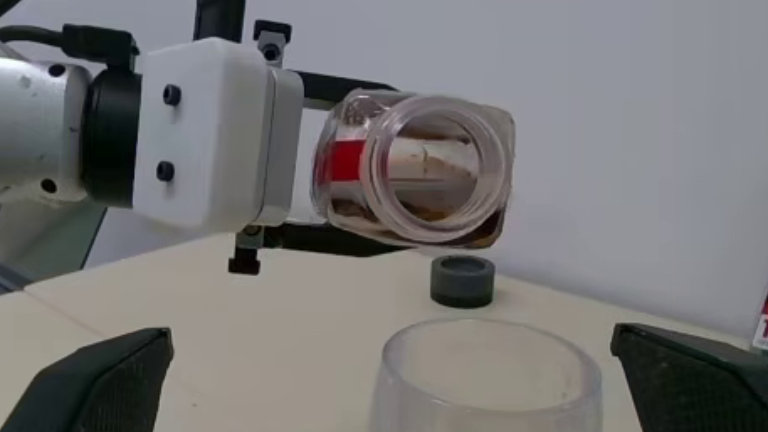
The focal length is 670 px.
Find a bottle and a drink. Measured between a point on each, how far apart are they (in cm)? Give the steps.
Bottle: at (412, 172), depth ≈ 17.6 cm
Drink: at (426, 205), depth ≈ 17.9 cm
Offset across the image ≈ 0.9 cm
Depth offset = 17.9 − 17.6 = 0.3 cm
Straight-line distance = √(offset across the image² + depth offset²) = √(0.9² + 0.3²) = 0.9 cm
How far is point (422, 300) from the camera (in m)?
0.679
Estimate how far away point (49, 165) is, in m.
0.213
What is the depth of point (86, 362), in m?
0.080
